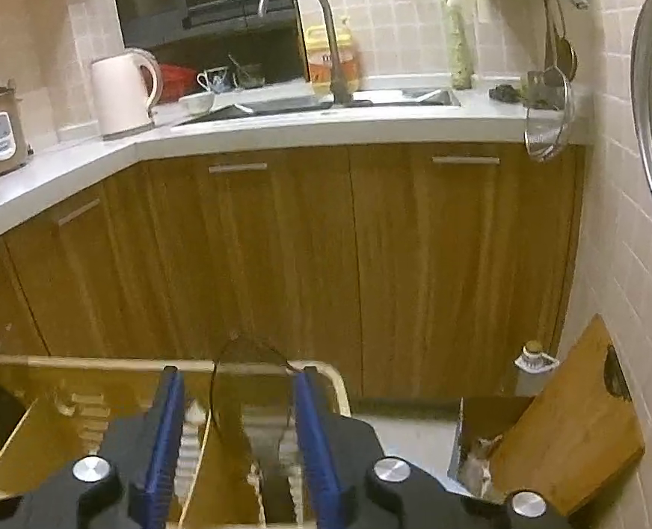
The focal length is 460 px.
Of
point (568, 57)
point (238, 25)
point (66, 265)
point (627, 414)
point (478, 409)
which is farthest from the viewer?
point (238, 25)

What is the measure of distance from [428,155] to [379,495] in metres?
0.894

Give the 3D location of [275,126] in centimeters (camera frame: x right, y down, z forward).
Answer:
(-9.9, -28.9, 93.1)

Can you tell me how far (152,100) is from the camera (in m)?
1.145

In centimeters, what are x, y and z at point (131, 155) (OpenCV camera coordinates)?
(-45.5, -26.3, 100.2)

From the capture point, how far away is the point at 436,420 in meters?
1.225

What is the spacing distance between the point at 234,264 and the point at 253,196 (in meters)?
0.195

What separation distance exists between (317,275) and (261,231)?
0.167 m

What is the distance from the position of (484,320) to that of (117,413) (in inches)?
39.34

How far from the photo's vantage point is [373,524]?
0.070m

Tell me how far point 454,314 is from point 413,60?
0.788 meters

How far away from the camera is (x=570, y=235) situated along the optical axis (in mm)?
912

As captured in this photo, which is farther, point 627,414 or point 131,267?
point 131,267

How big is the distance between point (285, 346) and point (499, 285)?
0.577 m

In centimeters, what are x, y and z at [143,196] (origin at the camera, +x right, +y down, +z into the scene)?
(-45.0, -17.4, 107.8)

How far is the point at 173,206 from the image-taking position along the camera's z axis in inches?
42.57

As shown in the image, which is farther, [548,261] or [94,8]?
[94,8]

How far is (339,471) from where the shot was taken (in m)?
0.081

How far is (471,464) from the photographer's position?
97.4cm

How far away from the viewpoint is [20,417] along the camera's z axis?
0.171 meters

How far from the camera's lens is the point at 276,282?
112.8 cm

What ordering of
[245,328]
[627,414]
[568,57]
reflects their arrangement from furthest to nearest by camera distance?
1. [245,328]
2. [568,57]
3. [627,414]

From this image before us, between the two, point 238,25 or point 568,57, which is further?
point 238,25
